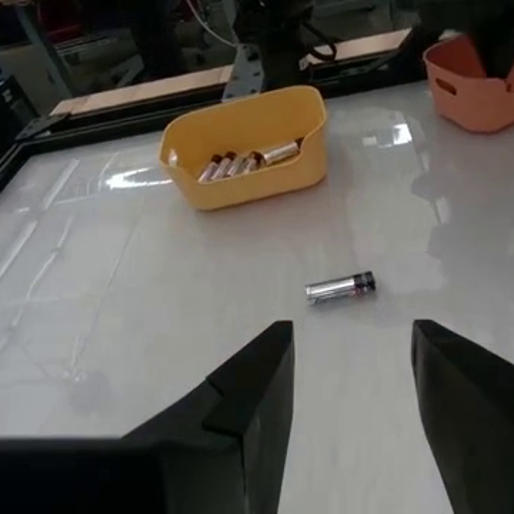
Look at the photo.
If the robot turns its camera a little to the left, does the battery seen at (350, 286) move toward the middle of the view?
No
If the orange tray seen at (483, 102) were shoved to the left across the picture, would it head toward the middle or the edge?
The middle
